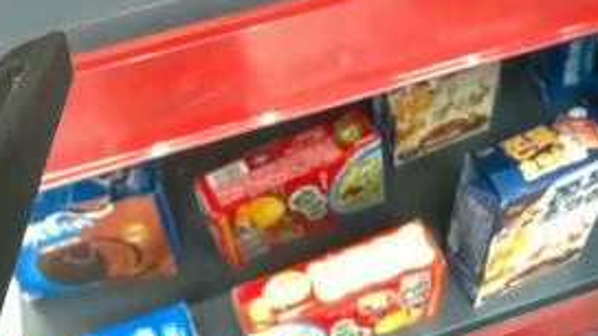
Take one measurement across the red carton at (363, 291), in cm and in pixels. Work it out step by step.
Physical size ≈ 16.3 cm
Edges: (247, 335), (445, 262)
Size in the image = √((445 − 247)² + (335 − 262)²) = 211 px
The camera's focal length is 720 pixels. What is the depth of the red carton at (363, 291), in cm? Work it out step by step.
Depth = focal length × physical size / size in the image = 720 × 16.3 / 211 = 55.6 cm
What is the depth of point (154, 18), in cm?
25.6
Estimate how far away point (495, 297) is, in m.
0.608
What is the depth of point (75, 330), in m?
0.609
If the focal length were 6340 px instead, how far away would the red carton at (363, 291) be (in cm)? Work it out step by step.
Depth = focal length × physical size / size in the image = 6340 × 16.3 / 211 = 489.8 cm
